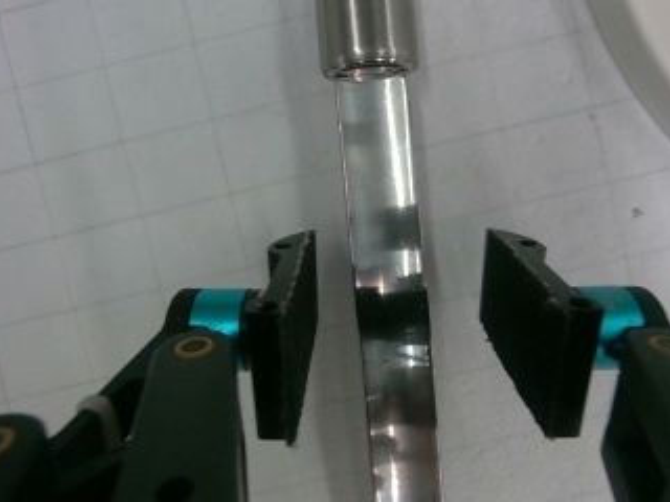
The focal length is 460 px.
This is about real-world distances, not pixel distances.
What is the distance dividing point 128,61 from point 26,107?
29mm

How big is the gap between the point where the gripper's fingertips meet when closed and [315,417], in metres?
0.043

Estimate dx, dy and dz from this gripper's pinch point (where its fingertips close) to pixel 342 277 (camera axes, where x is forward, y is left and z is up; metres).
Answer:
(0.006, 0.012, 0.000)

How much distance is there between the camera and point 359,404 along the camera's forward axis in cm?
11.9

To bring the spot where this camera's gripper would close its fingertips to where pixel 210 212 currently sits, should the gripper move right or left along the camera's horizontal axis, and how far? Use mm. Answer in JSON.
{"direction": "left", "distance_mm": 46}

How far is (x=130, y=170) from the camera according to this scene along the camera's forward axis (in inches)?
4.70

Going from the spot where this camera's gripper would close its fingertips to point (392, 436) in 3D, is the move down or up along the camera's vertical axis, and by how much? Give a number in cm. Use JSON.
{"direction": "down", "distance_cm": 3.3}

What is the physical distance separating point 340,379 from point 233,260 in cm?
4.2

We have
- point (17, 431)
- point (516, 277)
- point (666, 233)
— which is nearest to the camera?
point (17, 431)

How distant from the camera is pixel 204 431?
0.053m

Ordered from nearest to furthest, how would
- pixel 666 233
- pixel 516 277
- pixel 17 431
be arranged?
pixel 17 431 < pixel 516 277 < pixel 666 233

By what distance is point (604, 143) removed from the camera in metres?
0.112

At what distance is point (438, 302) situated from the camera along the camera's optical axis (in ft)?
0.383

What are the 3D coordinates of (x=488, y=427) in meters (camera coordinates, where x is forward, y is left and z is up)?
(0.118, -0.040, -0.046)

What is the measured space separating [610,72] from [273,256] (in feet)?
0.315

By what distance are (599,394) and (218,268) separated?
97 millimetres

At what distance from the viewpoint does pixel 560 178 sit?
4.46 inches

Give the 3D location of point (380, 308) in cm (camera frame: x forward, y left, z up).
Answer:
(9.7, -1.0, -1.2)

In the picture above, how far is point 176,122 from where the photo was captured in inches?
4.65

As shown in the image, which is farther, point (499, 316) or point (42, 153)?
point (42, 153)

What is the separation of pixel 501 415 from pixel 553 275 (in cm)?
5.9

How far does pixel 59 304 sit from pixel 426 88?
4.35 inches

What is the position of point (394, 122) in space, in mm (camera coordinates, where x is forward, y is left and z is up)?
(104, -14, 30)

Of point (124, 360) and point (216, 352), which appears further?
point (124, 360)

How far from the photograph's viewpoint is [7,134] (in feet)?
0.396

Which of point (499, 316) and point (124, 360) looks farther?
point (124, 360)

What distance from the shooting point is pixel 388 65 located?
0.325ft
